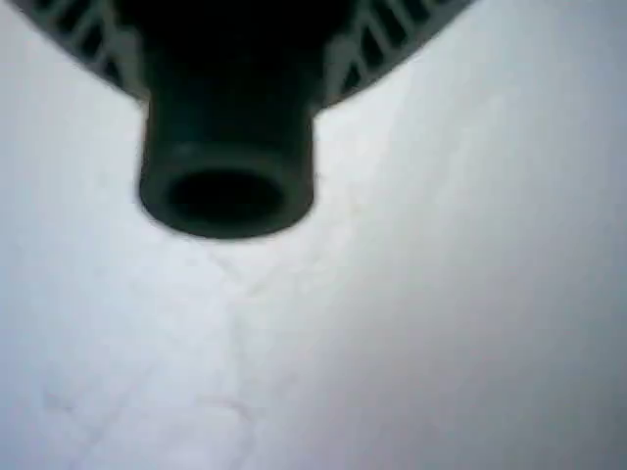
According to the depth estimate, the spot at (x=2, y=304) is 20 centimeters from the camera.
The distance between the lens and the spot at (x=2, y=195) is 20 centimeters.
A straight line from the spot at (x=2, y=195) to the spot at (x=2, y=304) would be 5 centimeters long.
